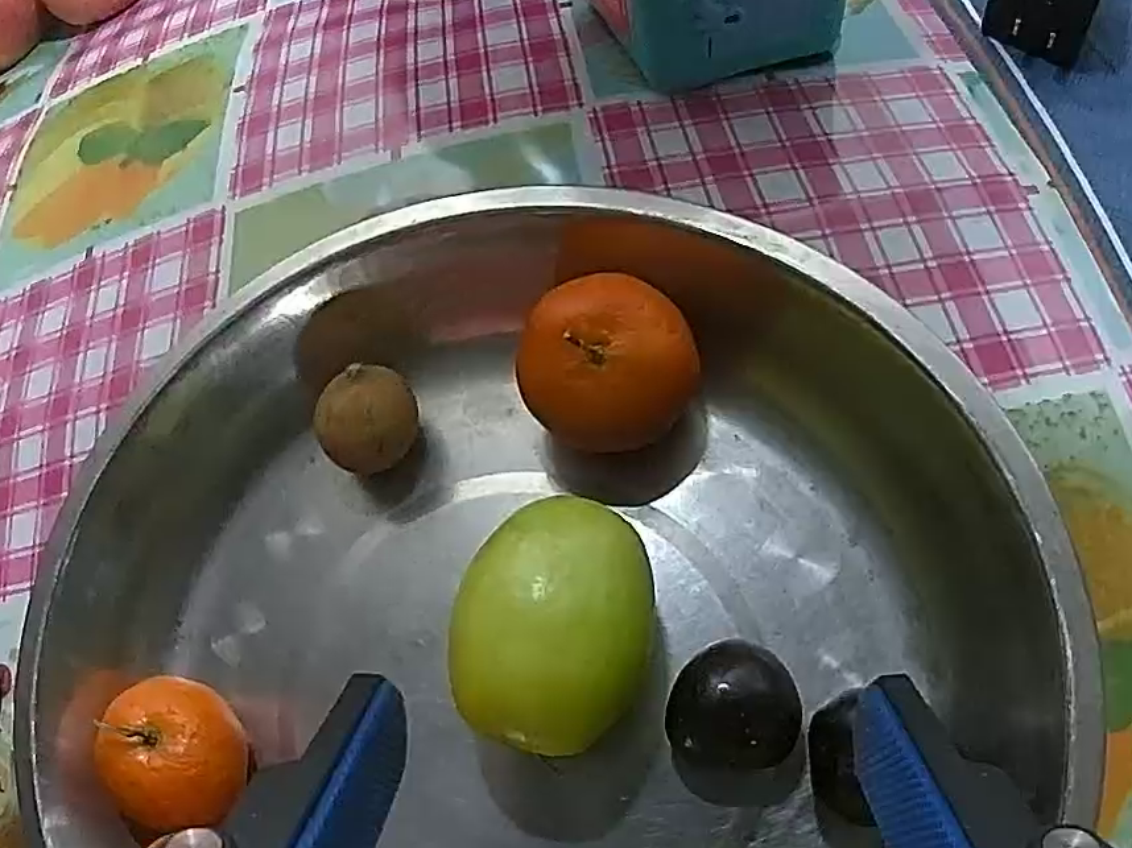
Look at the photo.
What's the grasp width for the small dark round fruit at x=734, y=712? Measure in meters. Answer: roughly 0.026 meters
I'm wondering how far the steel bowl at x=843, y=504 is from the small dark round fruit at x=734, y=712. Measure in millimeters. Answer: roughly 55 millimeters
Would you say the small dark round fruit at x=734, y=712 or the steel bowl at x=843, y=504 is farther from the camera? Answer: the steel bowl
